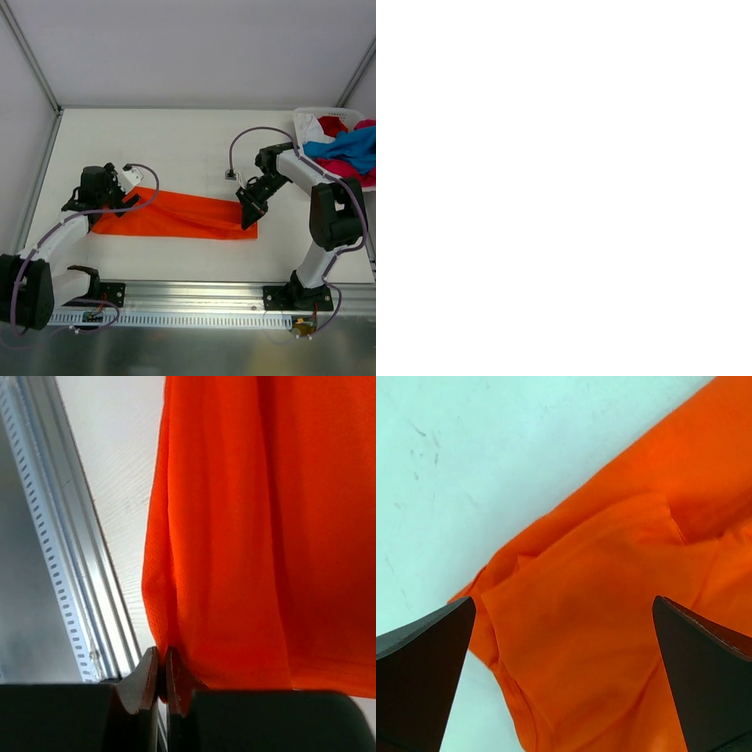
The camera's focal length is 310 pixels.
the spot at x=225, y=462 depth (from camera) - 15.5 cm
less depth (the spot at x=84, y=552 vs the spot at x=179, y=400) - The spot at x=179, y=400
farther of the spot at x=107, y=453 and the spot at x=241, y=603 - The spot at x=107, y=453
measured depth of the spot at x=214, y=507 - 15.6 cm
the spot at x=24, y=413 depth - 30.5 cm
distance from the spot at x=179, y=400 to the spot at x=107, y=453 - 11.8 cm
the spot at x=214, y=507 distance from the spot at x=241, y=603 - 5.0 cm
